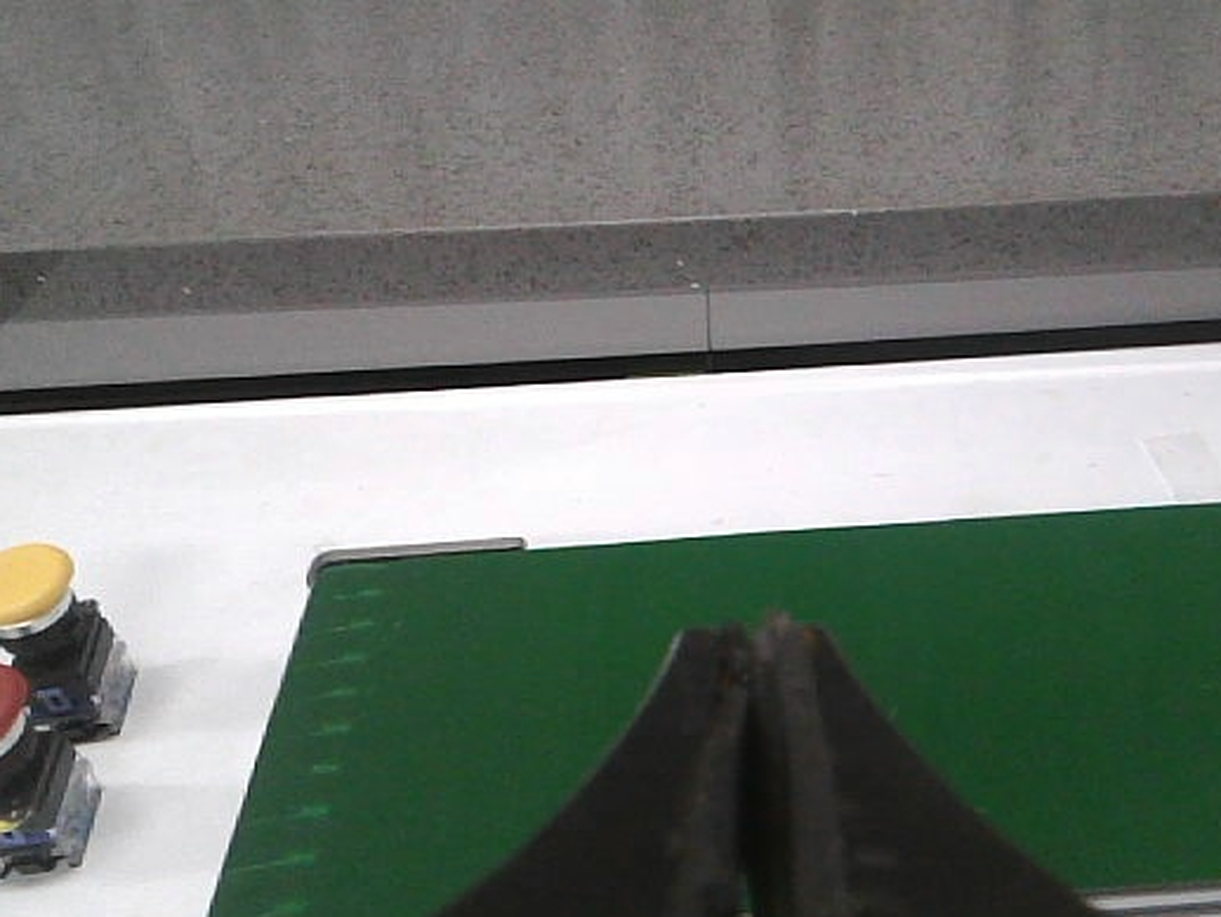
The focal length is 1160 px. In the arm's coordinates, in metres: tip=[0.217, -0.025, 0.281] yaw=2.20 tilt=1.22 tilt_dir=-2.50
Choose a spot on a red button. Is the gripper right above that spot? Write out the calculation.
Red button: at (10, 689)
Spot straight below the gripper: below the picture
Offset right in the picture ≈ -0.235 m
Offset up in the picture ≈ 0.168 m
Picture right, in the arm's axes = (cos(yaw), sin(yaw)) = (cos(2.20), sin(2.20)) = (-0.589, 0.808)
Picture up, in the arm's axes = (-sin(yaw), cos(yaw)) = (-0.808, -0.589)
Move = offset right * picture right + offset up * picture up = -0.235 * (-0.589, 0.808) + 0.168 * (-0.808, -0.589) = (0.003, -0.289) m
New position = tip + move = (0.217, -0.025) + (0.003, -0.289) = (0.220, -0.314) m
Length of the move = sqrt(0.003^2 + (-0.289)^2) = 0.289 m
Lined up (within 0.02 m)? 0.289 >= 0.02, so no
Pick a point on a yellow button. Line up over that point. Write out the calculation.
Yellow button: at (31, 574)
Spot straight below the gripper: below the picture
Offset right in the picture ≈ -0.252 m
Offset up in the picture ≈ 0.219 m
Picture right, in the arm's axes = (cos(yaw), sin(yaw)) = (cos(2.20), sin(2.20)) = (-0.589, 0.808)
Picture up, in the arm's axes = (-sin(yaw), cos(yaw)) = (-0.808, -0.589)
Move = offset right * picture right + offset up * picture up = -0.252 * (-0.589, 0.808) + 0.219 * (-0.808, -0.589) = (-0.029, -0.333) m
New position = tip + move = (0.217, -0.025) + (-0.029, -0.333) = (0.188, -0.358) m
Length of the move = sqrt((-0.029)^2 + (-0.333)^2) = 0.334 m
Lined up before the move (within 0.02 m)? 0.334 >= 0.02, so no
